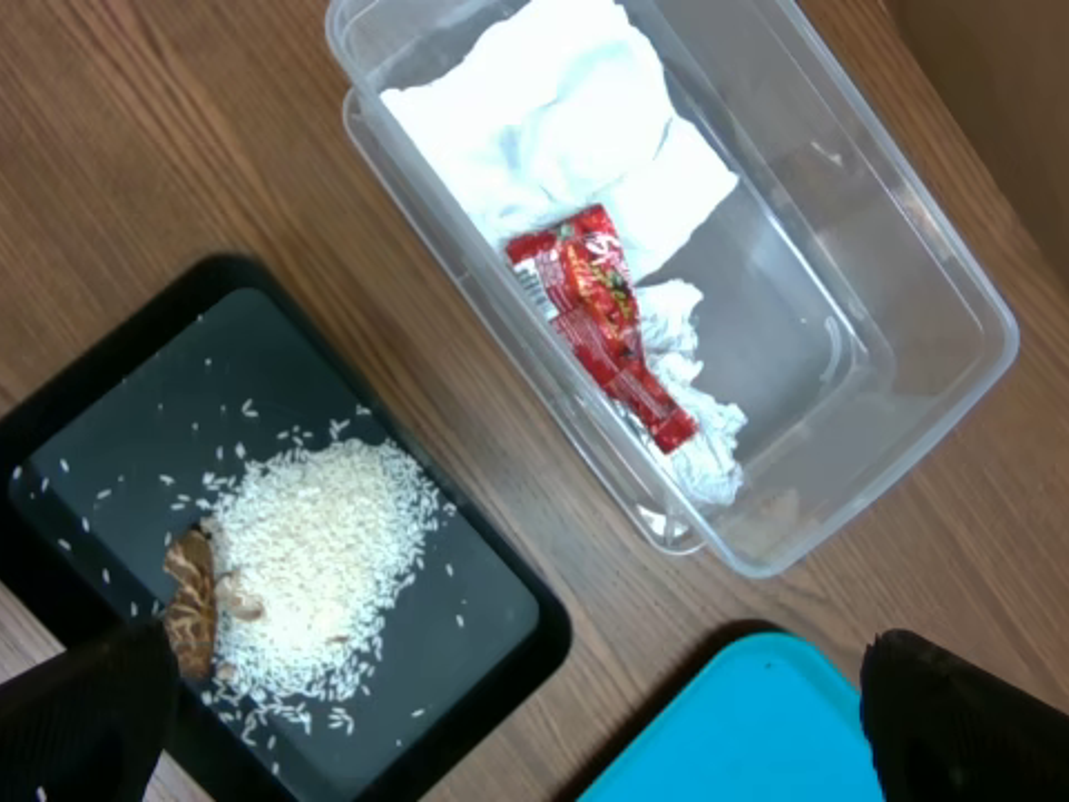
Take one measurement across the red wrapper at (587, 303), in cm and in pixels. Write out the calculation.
Physical size ≈ 10.8 cm
Opposite edges: (555, 226), (635, 417)
Size in pixels = sqrt((635 - 555)^2 + (417 - 226)^2) = 207 px
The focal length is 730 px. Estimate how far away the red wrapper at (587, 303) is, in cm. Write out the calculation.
Depth = focal length * physical size / size in pixels = 730 * 10.8 / 207 = 38.1 cm
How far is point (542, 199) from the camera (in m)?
0.39
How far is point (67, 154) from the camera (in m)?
0.37
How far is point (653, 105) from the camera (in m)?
0.41
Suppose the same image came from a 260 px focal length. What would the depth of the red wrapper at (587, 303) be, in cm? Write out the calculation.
Depth = focal length * physical size / size in pixels = 260 * 10.8 / 207 = 13.6 cm
